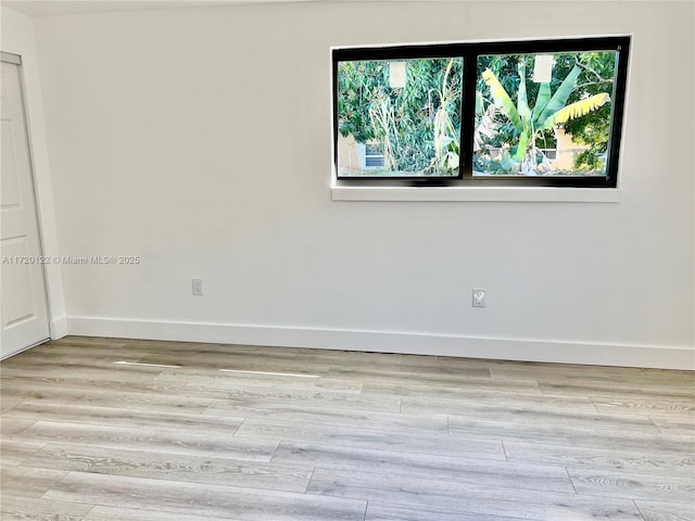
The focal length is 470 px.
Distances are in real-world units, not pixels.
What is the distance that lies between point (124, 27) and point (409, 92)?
196cm

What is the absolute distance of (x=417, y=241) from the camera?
3.06 meters

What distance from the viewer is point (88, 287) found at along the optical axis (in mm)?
3520

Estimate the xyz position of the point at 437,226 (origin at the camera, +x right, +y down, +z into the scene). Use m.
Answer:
(0.58, -0.22, 3.02)

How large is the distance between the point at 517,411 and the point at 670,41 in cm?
226

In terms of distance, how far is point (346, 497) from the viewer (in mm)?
1784

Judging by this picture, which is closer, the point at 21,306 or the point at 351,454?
the point at 351,454

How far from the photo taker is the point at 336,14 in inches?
114

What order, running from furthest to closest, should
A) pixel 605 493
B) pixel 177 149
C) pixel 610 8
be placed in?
pixel 177 149 → pixel 610 8 → pixel 605 493

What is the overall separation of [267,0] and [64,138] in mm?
1748

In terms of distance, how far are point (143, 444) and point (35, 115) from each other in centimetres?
249

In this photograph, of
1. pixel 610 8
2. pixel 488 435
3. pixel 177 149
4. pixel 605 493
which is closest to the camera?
pixel 605 493

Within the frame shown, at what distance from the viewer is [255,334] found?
11.0 feet

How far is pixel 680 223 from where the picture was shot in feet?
9.16

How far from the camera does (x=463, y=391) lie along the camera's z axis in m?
2.64

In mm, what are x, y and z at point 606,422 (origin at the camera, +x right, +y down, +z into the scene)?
(1288, 807, 2314)

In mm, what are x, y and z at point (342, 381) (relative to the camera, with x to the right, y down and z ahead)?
(-29, 718, 2762)

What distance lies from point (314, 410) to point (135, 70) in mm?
2537

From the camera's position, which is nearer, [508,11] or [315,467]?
[315,467]

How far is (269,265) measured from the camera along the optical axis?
3.24 metres

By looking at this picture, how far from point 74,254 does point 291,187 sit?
69.6 inches

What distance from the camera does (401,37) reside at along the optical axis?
2.85 m

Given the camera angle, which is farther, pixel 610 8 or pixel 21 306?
pixel 21 306
